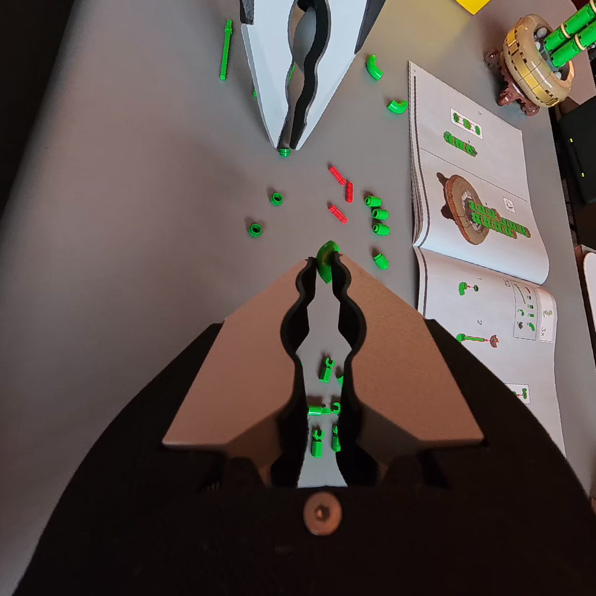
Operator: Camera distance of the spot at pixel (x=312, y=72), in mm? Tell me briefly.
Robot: Around 184 mm.
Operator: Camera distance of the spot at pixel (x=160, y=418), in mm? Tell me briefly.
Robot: Around 73 mm.
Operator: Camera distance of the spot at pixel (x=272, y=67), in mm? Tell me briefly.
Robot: Around 173 mm.
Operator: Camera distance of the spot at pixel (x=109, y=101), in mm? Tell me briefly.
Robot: Around 183 mm.
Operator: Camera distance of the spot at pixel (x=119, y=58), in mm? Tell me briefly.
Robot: Around 190 mm.
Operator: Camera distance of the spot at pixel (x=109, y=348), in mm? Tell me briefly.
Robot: Around 161 mm.
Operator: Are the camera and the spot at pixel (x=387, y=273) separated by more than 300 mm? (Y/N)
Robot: N.
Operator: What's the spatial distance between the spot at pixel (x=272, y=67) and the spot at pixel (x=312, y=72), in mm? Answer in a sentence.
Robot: It's about 26 mm.
